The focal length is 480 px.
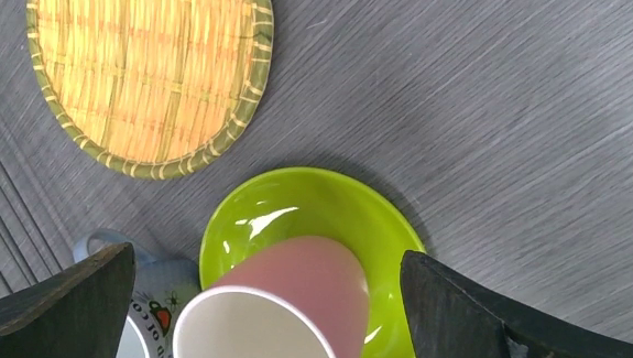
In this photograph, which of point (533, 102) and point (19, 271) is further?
point (19, 271)

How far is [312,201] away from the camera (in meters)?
0.28

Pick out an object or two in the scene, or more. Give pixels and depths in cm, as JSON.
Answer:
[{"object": "pink mug", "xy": [265, 356], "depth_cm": 23.1}, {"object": "lime-green plate", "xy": [288, 209], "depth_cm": 29.2}]

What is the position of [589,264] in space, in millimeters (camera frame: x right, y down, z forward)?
(140, 45, 256)

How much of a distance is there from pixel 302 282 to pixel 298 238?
67 millimetres

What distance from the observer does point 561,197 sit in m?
0.25

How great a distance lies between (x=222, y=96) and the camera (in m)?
0.28

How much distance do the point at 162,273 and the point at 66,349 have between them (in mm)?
208

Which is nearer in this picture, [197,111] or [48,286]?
[48,286]

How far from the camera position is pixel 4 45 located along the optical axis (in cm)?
34.6

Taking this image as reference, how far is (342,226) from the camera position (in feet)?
0.93

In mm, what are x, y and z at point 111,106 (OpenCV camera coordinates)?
(-138, -49, 313)

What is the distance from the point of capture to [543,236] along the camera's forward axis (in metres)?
0.26

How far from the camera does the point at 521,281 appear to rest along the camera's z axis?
26.7cm

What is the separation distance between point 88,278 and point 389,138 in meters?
0.20

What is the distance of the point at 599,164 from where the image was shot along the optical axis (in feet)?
0.81

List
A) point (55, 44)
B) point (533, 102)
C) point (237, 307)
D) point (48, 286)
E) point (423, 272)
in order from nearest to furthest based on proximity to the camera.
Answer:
point (48, 286) → point (423, 272) → point (237, 307) → point (533, 102) → point (55, 44)

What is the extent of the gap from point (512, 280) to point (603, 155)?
0.08 metres
